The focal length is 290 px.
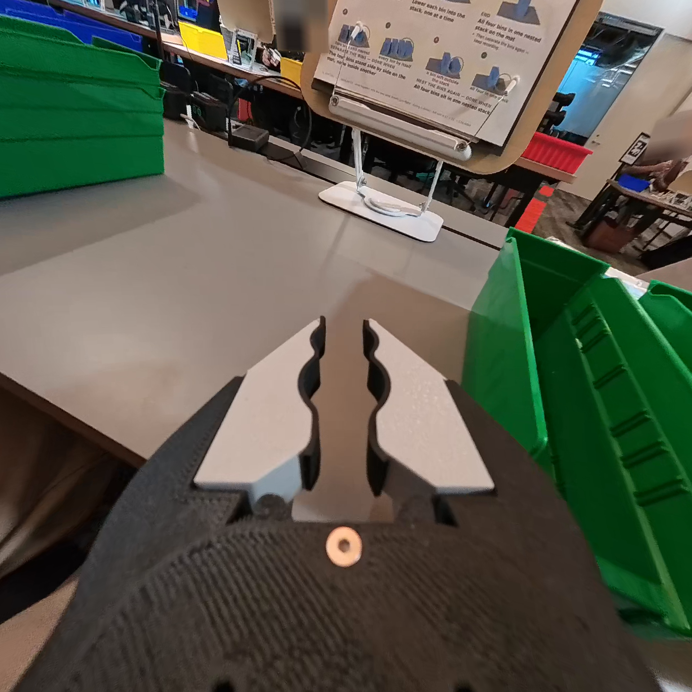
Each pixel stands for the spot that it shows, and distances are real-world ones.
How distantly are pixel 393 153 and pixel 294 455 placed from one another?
7.916 feet

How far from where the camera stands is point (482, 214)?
3.444m

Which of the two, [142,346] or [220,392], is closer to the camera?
[220,392]

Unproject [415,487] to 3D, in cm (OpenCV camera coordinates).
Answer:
(1.6, 3.2, 6.6)

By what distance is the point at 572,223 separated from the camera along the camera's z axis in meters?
4.244

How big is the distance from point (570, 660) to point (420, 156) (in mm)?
2542

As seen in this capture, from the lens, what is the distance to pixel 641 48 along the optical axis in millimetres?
4688

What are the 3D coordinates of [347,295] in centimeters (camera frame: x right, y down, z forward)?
(0.2, -5.7, 33.0)

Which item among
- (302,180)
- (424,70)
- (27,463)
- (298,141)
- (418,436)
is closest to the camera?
(418,436)

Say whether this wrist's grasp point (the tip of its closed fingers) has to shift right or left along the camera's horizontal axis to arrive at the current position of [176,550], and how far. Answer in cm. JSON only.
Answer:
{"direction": "left", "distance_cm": 3.1}

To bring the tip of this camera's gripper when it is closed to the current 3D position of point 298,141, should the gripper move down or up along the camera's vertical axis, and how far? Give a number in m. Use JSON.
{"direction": "up", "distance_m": 1.322}

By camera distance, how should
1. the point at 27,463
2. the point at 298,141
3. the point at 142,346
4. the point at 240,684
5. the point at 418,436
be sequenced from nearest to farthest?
the point at 240,684 → the point at 418,436 → the point at 142,346 → the point at 27,463 → the point at 298,141

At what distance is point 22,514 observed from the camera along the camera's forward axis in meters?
0.250

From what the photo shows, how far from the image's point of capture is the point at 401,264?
41.9 centimetres

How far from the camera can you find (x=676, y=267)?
6.349 ft

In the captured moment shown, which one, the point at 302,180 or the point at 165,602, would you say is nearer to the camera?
the point at 165,602

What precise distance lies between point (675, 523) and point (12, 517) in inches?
18.11

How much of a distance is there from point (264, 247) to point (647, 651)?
0.443 meters

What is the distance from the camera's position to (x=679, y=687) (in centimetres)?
14.9

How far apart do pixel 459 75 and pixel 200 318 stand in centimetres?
44.2

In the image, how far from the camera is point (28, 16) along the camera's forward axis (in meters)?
0.488

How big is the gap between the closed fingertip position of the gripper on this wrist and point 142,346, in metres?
0.167

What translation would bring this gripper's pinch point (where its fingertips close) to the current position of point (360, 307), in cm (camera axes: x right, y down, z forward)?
(1.6, -2.8, 16.7)

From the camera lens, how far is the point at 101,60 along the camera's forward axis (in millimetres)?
318

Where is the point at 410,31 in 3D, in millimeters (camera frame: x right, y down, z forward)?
(84, -410, 378)

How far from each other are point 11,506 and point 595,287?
1.875ft
